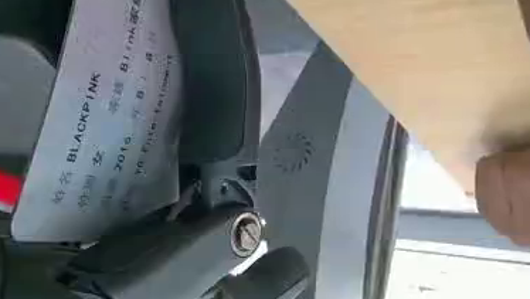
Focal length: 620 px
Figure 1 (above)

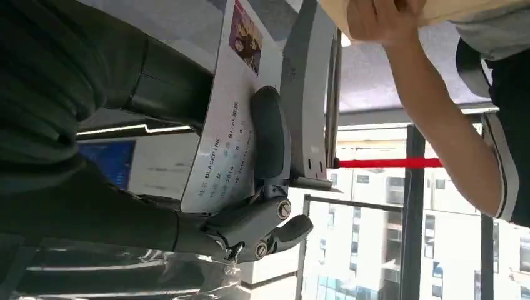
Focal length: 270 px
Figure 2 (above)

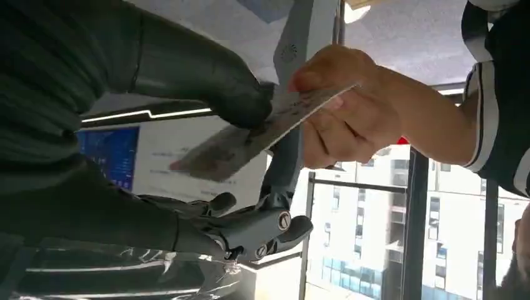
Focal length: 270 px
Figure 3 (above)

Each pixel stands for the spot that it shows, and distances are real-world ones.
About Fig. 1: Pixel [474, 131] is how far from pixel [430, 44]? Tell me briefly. ~0.12 m
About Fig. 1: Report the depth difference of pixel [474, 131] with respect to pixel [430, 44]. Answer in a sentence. That's about 0.09 m.
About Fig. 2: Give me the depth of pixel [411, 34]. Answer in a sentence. Its depth is about 0.40 m.
